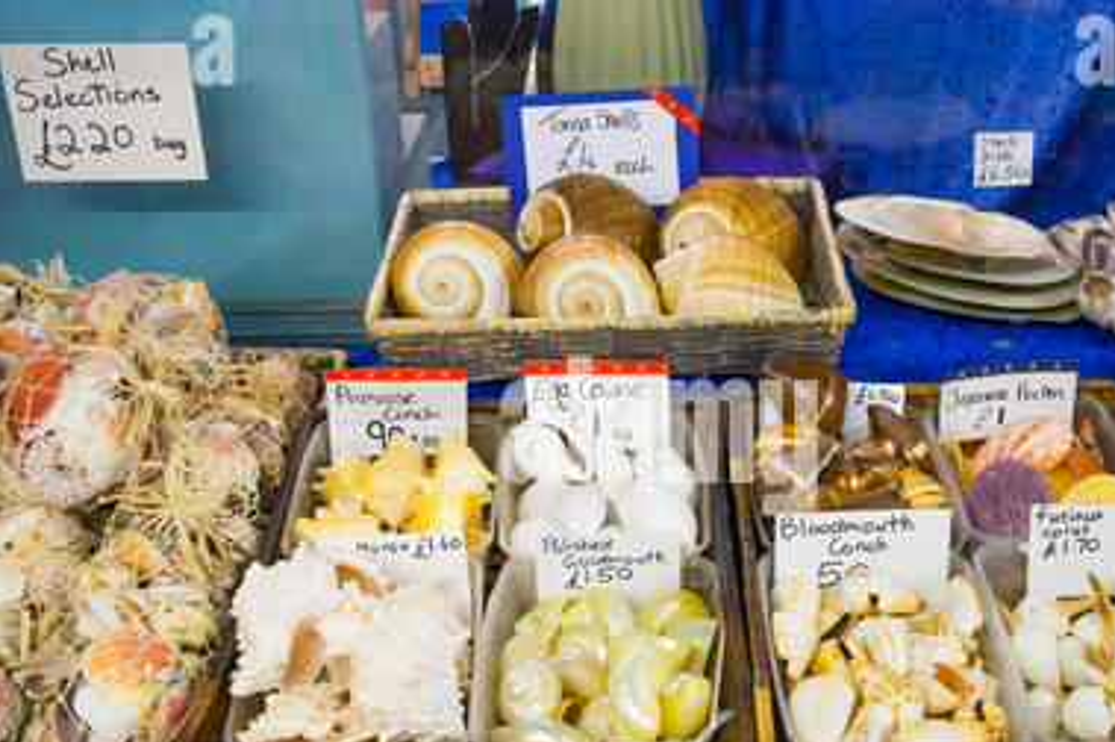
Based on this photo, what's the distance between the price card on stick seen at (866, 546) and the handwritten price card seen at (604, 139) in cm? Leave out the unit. 48
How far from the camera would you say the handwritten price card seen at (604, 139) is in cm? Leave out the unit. 153
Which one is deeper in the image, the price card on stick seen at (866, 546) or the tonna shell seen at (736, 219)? tonna shell
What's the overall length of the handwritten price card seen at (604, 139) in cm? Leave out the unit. 17
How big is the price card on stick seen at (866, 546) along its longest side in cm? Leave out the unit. 12
